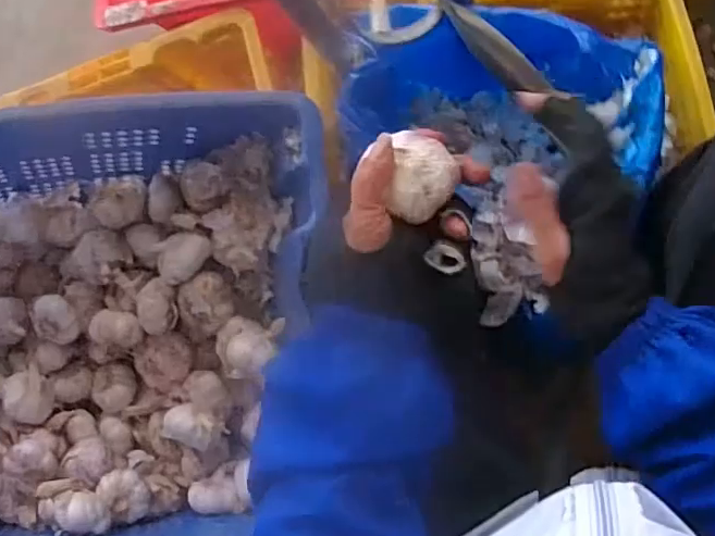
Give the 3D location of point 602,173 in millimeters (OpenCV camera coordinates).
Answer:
(134, -54, 349)

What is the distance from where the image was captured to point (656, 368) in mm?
339

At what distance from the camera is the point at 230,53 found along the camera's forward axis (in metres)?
0.718

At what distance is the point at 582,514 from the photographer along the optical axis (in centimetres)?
27.3

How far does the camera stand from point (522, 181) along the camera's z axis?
1.171 feet

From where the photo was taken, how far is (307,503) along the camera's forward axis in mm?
367

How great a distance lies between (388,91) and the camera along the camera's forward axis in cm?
56.0

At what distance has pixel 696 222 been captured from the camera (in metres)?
0.442

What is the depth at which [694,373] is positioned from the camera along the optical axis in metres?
0.325

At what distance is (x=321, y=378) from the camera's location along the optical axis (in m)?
0.374
